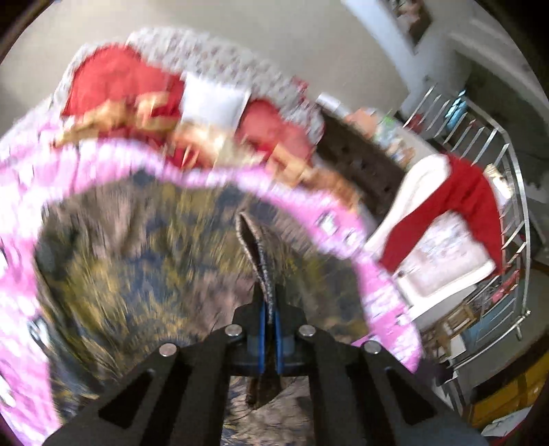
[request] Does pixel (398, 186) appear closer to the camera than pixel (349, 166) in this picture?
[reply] Yes.
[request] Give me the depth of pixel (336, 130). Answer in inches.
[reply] 47.2
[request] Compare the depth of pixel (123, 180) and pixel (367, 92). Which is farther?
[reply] pixel (367, 92)
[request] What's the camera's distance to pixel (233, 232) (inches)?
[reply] 11.1
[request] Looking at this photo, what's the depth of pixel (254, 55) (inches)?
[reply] 27.1
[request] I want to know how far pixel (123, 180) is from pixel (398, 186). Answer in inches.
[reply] 45.7
